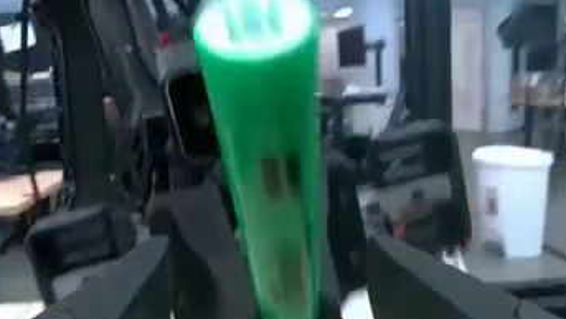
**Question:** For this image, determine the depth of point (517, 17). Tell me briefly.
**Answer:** Somewhere near 444 centimetres.

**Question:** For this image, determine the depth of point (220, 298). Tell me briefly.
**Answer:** Somewhere near 17 centimetres.

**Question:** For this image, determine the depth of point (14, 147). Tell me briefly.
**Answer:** Somewhere near 227 centimetres.

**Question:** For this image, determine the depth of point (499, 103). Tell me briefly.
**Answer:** Somewhere near 451 centimetres.

